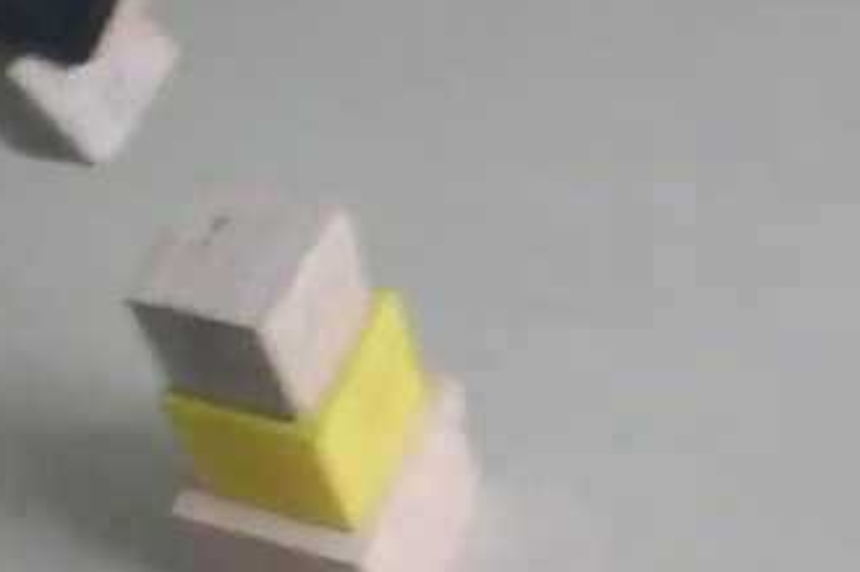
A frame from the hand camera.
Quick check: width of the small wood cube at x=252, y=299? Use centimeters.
7.1 centimeters.
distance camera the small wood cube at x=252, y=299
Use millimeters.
364 millimeters.
